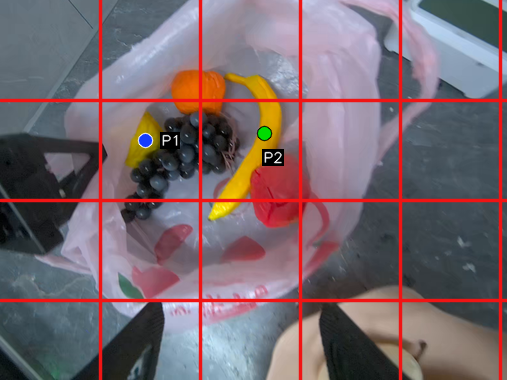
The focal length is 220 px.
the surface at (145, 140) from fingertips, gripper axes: 0.113 m left, 0.016 m up, 0.196 m forward
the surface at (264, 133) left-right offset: 0.030 m right
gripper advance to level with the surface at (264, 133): 0.198 m
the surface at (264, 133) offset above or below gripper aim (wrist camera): 0.023 m up
